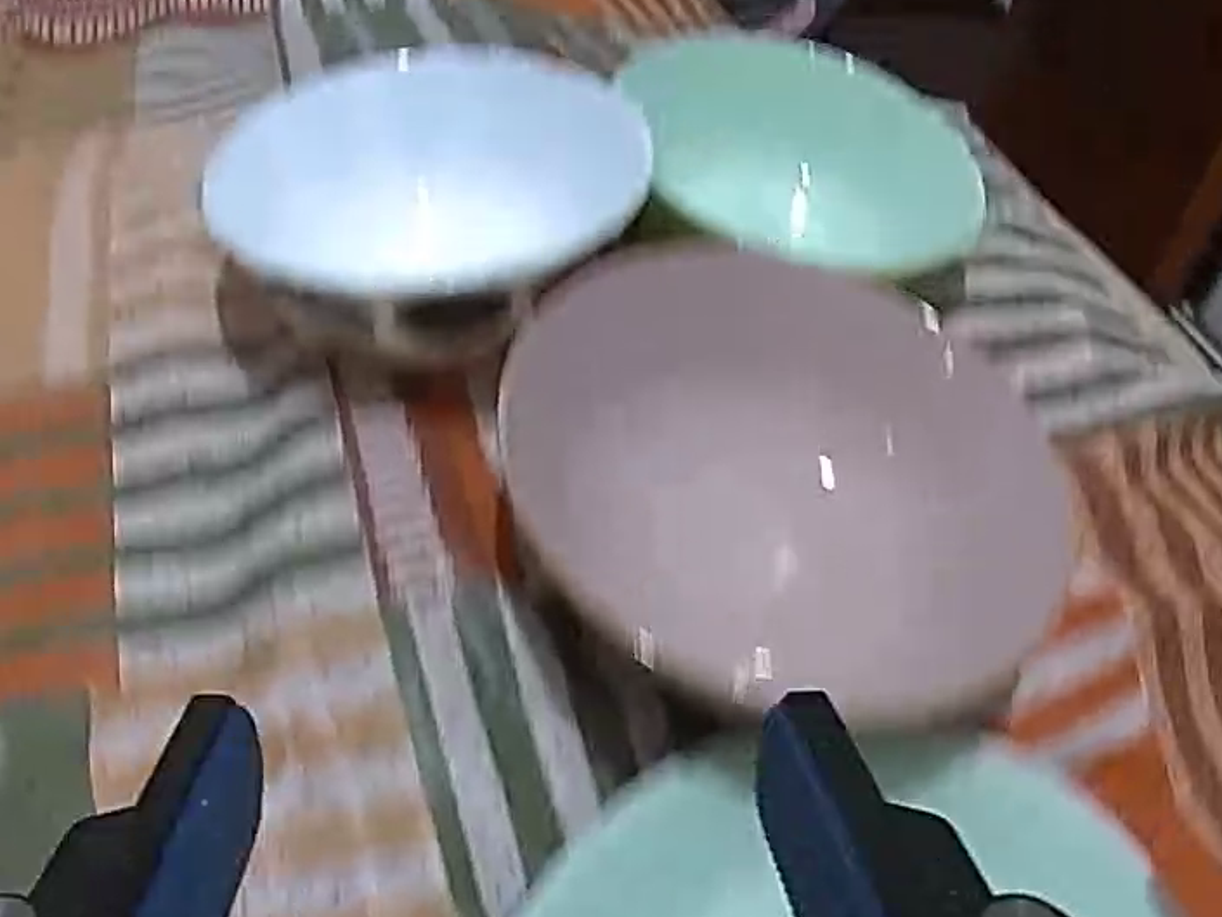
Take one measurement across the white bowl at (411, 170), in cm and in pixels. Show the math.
Actual size ≈ 14.4 cm
Opposite edges: (202, 194), (650, 153)
Apparent size = √((650 − 202)² + (194 − 153)²) = 450 px
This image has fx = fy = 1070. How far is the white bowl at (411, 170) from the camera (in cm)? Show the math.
Distance from the camera = focal length × actual size / apparent size = 1070 × 14.4 / 450 = 34.2 cm
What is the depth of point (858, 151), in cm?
40.8
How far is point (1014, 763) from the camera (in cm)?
24.9
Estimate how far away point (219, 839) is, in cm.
9.7
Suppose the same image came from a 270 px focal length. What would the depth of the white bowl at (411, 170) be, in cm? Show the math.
Distance from the camera = focal length × actual size / apparent size = 270 × 14.4 / 450 = 8.6 cm
